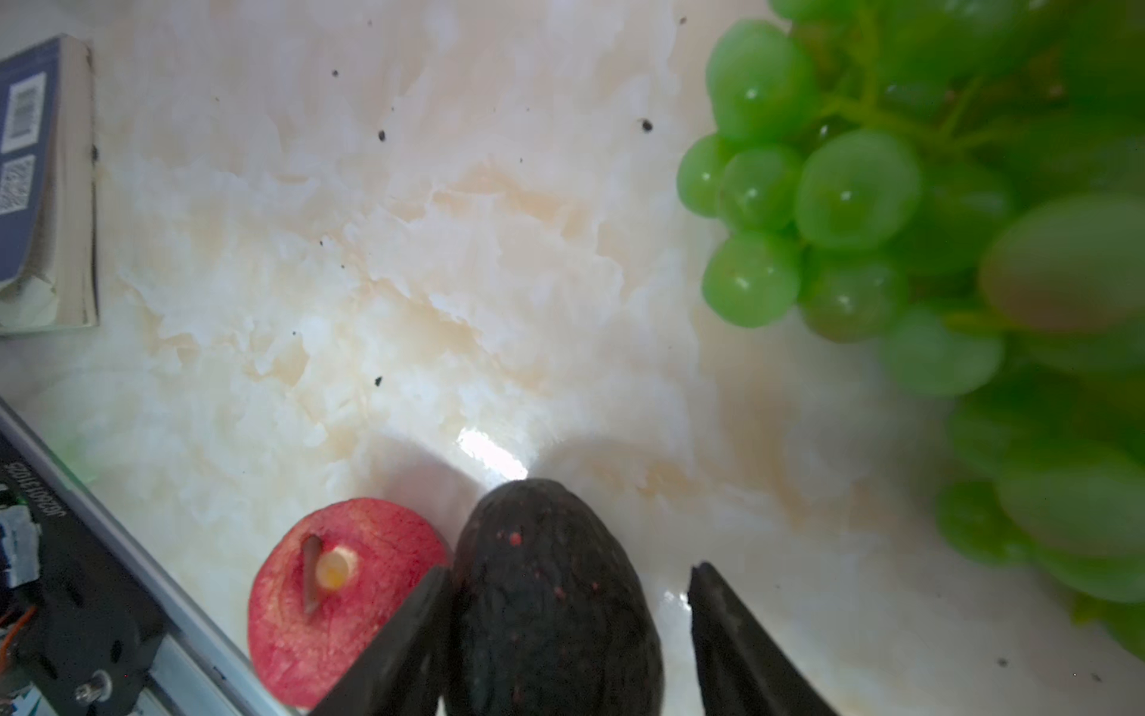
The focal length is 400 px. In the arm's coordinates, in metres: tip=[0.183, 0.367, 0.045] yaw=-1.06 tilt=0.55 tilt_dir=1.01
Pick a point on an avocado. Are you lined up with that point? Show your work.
Avocado: pixel (554, 639)
Going straight down, the gripper lands at: (564, 587)
Offset right in the picture ≈ 0.001 m
Offset up in the picture ≈ -0.004 m
Picture right, in the arm's axes = (cos(yaw), sin(yaw)) = (cos(-1.06), sin(-1.06)) = (0.489, -0.872)
Picture up, in the arm's axes = (-sin(yaw), cos(yaw)) = (0.872, 0.489)
Move = offset right · picture right + offset up · picture up = 0.001 · (0.489, -0.872) + (-0.004) · (0.872, 0.489) = (-0.003, -0.003) m
Target = tip + move = (0.183, 0.367) + (-0.003, -0.003) = (0.180, 0.364) m
Distance to move = √((-0.003)² + (-0.003)²) = 0.004 m
Lined up (within 0.02 m)? 0.004 < 0.02, so yes
